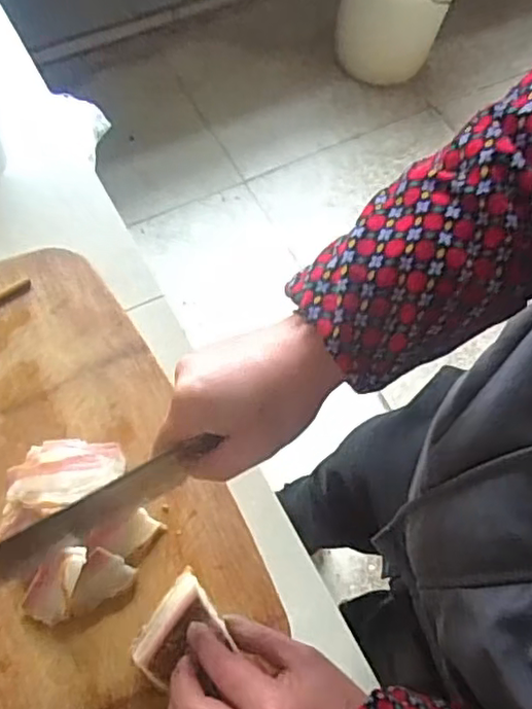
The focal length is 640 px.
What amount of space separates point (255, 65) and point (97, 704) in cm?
167.9

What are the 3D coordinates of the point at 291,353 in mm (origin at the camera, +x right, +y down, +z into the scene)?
(13, 0, 358)

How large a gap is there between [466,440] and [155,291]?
0.367 metres

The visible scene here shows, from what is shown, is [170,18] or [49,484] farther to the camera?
[170,18]

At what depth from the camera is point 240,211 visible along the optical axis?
1.579 m

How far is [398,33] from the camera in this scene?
6.056ft

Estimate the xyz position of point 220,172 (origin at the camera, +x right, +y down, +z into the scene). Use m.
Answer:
(-0.119, -0.451, 1.638)

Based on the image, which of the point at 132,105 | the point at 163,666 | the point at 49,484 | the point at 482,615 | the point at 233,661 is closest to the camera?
the point at 482,615

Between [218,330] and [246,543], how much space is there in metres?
0.955

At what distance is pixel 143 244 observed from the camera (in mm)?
1509

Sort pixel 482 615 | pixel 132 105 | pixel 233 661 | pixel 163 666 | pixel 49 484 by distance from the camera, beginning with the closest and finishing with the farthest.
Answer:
pixel 482 615 < pixel 233 661 < pixel 163 666 < pixel 49 484 < pixel 132 105

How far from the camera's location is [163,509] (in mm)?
490

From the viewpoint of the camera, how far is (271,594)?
47.6 cm

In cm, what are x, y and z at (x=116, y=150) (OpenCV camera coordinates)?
(-37.7, -50.4, 161.1)

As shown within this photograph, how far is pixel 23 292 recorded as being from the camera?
56.1cm

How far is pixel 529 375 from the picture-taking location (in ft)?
0.940

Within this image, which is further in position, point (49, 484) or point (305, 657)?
point (49, 484)

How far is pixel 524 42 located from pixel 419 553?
6.263 ft

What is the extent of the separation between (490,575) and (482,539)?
0.058 ft

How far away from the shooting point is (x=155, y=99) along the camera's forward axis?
1.706 metres

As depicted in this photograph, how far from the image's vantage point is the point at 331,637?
1.636 feet

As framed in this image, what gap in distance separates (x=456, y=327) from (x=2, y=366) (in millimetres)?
369

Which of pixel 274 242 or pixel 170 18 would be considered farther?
pixel 170 18
